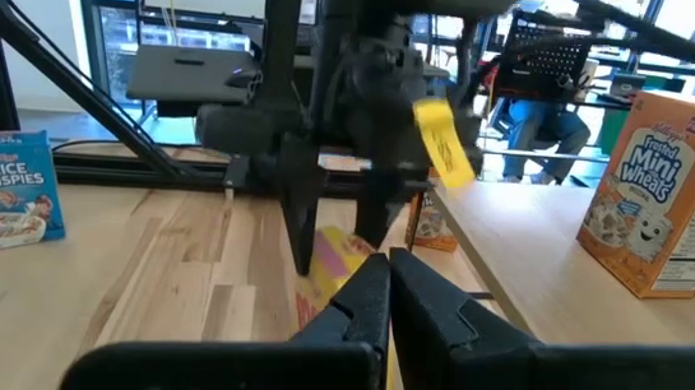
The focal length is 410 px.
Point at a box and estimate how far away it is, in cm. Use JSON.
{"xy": [5, 158], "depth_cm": 42.4}
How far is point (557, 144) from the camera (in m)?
2.779
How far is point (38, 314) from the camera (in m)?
0.379
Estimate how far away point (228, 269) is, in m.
0.474
